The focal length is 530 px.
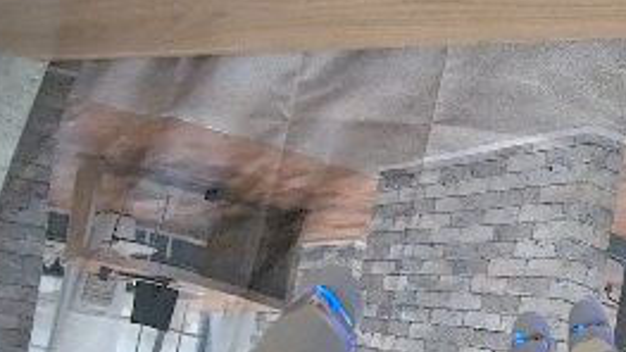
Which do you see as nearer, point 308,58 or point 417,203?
point 417,203

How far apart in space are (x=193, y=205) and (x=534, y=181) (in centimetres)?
49.9

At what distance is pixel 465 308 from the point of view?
550 millimetres

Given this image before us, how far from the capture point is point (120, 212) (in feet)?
2.877

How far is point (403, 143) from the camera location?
0.643m

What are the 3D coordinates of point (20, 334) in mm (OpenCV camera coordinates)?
(-459, 245, 981)

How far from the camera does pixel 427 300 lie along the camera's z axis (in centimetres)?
57.8

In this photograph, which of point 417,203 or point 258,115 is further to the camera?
point 258,115

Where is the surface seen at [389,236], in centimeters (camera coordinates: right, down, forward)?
(9.2, 6.7, 62.3)

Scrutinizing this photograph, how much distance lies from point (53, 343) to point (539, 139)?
2.562 feet

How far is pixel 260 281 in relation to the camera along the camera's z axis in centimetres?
71.7

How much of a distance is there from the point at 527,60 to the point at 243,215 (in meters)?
0.422

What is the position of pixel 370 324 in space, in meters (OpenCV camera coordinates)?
(0.068, 0.161, 0.612)

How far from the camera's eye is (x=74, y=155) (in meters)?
0.980

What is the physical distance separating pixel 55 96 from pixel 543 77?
2.765 ft

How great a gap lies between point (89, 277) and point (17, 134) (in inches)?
14.22

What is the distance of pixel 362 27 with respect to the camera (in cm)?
62.8

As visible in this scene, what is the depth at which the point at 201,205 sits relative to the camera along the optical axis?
0.826 m

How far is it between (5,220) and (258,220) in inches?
20.59

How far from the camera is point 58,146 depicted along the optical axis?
3.361 ft
